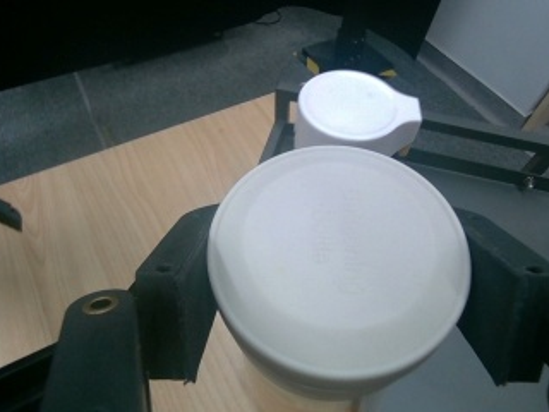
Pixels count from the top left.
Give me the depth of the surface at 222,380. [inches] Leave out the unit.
14.3
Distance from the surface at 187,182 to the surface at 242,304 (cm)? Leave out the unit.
45.6
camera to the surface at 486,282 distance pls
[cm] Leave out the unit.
7.7
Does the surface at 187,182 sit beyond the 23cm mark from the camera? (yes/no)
yes
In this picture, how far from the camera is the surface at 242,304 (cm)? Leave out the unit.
7.6
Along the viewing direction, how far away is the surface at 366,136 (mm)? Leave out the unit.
164
